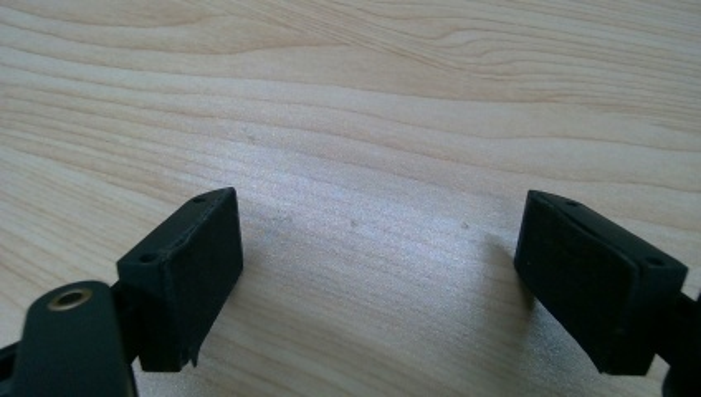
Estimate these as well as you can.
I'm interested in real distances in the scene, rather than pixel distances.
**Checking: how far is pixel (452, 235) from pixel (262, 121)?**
0.074 meters.

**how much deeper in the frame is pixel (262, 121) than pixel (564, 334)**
0.032 meters.

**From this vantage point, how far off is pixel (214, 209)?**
0.073 meters.

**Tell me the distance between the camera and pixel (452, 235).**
0.105 meters.

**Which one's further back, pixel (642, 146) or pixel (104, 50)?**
Pixel (104, 50).

